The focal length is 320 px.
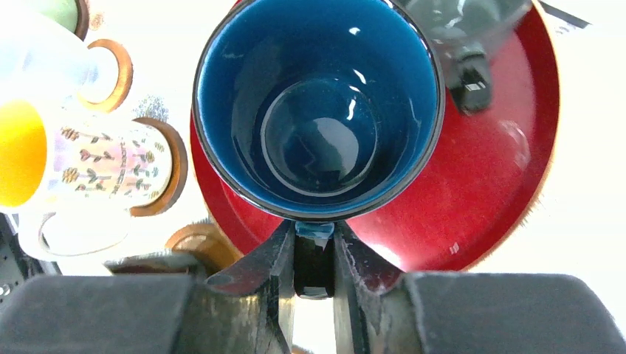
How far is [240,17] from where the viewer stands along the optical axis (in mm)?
117

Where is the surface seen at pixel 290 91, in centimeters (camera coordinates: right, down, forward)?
(-1.3, -4.5, 16.3)

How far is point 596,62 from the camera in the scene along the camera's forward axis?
0.731 feet

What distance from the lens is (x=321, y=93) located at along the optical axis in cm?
16.4

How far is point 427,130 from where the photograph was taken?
0.372ft

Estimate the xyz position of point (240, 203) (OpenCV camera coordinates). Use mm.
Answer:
(-73, 22, 308)

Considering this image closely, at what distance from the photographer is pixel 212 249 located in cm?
31.1

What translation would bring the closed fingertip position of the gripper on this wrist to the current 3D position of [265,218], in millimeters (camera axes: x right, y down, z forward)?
(-46, 17, 149)

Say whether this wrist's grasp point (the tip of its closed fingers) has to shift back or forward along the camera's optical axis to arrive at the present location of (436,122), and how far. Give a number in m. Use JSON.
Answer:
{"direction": "back", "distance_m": 0.039}

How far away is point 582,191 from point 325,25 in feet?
0.716

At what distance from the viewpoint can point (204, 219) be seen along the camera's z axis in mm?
328

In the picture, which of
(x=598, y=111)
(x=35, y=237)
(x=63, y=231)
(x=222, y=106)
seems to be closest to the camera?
(x=222, y=106)

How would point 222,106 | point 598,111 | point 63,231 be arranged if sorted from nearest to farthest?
point 222,106 < point 598,111 < point 63,231

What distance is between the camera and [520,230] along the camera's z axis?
0.235 meters

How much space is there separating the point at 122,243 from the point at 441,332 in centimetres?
41.2

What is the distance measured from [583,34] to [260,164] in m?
0.249

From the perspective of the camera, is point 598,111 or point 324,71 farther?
point 598,111

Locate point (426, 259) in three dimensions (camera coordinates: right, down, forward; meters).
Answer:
(0.087, 0.062, 0.251)

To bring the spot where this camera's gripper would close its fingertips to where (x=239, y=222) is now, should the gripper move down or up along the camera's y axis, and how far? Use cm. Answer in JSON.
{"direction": "down", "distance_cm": 2.1}

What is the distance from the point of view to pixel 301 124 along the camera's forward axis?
17.0cm

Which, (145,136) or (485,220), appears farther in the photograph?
(145,136)

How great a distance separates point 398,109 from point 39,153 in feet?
0.896

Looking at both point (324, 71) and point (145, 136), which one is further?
point (145, 136)

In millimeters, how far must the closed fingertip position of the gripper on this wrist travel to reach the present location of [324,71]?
72

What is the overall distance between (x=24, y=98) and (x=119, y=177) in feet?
0.275

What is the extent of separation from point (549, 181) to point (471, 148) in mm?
58

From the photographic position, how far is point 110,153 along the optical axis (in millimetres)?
260
